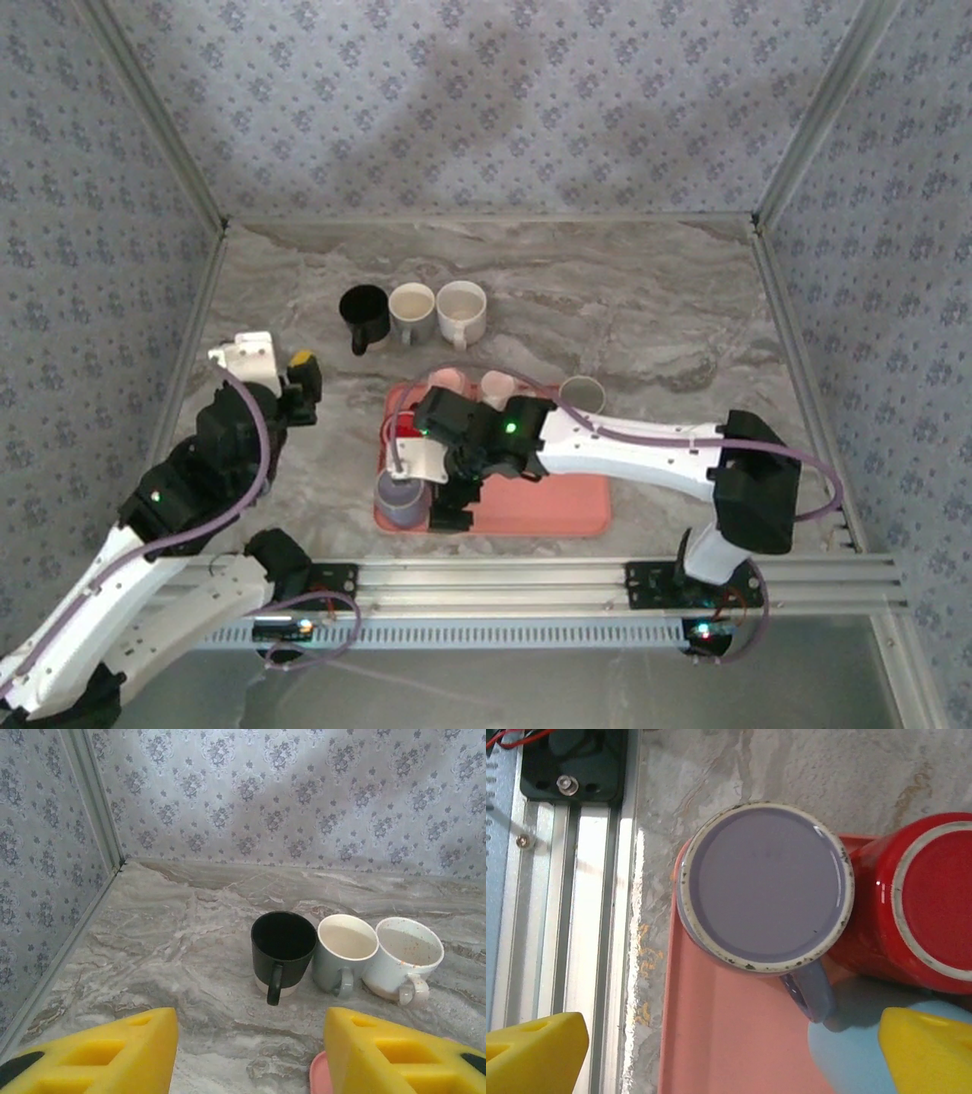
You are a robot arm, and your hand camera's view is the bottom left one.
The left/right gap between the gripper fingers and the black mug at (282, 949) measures 48 millimetres to the right.
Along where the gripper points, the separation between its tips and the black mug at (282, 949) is 307 millimetres.
